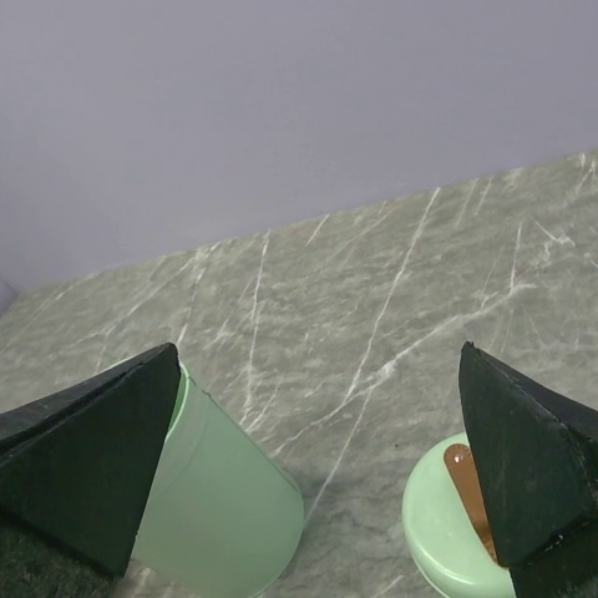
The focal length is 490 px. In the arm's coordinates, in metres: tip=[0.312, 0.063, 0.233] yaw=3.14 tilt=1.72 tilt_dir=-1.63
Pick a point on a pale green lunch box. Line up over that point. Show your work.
Pale green lunch box: at (218, 523)
Spot straight below the gripper: (471, 584)
Offset right in the picture ~ -0.129 m
Offset up in the picture ~ 0.028 m
Picture right, in the arm's axes = (cos(yaw), sin(yaw)) = (cos(3.14), sin(3.14)) = (-1.000, 0.002)
Picture up, in the arm's axes = (-sin(yaw), cos(yaw)) = (-0.002, -1.000)
Move = offset right * picture right + offset up * picture up = -0.129 * (-1.000, 0.002) + 0.028 * (-0.002, -1.000) = (0.129, -0.028) m
Target = tip + move = (0.312, 0.063) + (0.129, -0.028) = (0.441, 0.035) m
Distance to move = sqrt(0.129**2 + (-0.028)**2) = 0.132 m
Lined up before moving (within 0.02 m)? 0.132 >= 0.02, so no
